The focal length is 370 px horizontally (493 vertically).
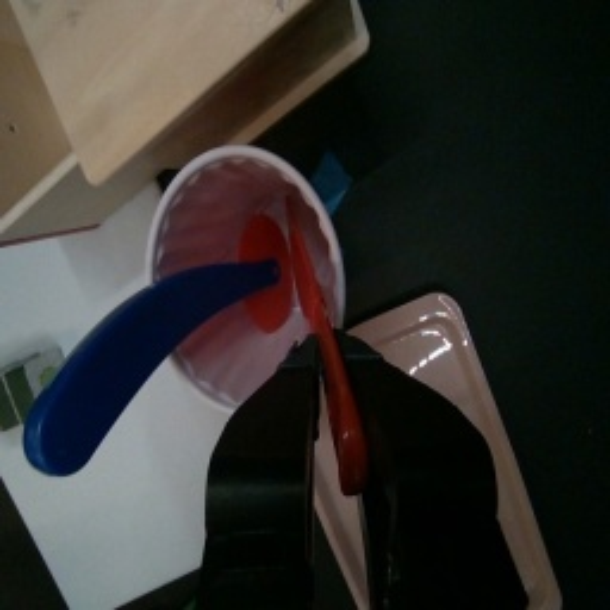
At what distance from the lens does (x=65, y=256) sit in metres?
0.324

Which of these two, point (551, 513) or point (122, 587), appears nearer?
point (551, 513)

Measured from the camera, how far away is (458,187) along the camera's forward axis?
26.2 centimetres

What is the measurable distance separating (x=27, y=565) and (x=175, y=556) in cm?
18.1

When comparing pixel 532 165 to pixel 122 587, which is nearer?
pixel 532 165

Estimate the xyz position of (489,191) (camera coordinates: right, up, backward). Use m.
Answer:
(0.128, 0.060, -0.259)

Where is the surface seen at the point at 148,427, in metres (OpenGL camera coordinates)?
(-0.146, -0.084, -0.341)

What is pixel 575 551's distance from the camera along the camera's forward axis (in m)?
0.295

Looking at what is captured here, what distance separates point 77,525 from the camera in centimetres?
37.7

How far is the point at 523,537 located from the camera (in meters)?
0.298

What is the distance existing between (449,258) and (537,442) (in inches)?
5.06

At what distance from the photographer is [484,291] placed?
0.271 m

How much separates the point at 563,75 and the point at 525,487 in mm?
226

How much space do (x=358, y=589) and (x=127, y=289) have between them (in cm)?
28.3

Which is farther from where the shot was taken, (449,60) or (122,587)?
(122,587)

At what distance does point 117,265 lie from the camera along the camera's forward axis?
317mm

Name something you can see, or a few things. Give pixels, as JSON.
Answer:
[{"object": "red knife", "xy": [332, 368]}]

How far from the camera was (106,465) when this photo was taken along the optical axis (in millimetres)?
357
